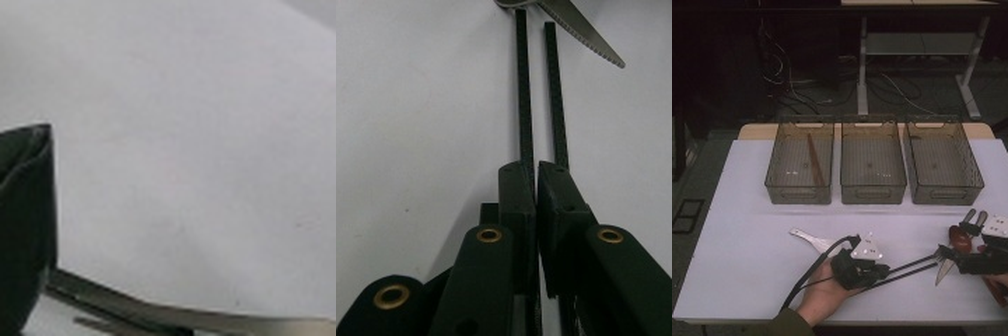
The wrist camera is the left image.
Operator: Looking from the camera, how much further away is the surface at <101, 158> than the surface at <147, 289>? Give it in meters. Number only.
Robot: 0.027
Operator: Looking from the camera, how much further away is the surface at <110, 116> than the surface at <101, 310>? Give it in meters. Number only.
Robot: 0.040
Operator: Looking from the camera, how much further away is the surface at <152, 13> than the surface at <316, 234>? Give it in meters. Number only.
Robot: 0.064
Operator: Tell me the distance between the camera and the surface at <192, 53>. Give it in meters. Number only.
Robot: 0.213
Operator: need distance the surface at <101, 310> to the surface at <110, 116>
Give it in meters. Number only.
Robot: 0.063
